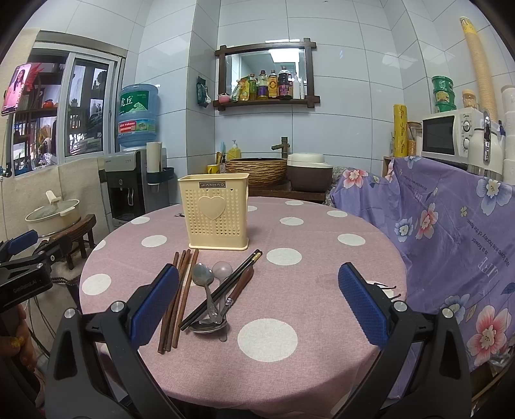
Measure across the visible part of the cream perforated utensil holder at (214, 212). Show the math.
True size ≈ 13.4 cm
Opposite edges: (183, 211), (247, 211)
Size in the image = 247 - 183 = 64 px
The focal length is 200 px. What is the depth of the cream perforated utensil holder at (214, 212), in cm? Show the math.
Depth = focal length · true size / size in the image = 200 · 13.4 / 64 = 41.9 cm
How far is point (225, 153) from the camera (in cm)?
145.9
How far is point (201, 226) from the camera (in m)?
0.41
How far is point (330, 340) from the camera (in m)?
0.19
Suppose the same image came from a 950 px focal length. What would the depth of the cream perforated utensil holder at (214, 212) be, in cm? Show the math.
Depth = focal length · true size / size in the image = 950 · 13.4 / 64 = 198.9 cm
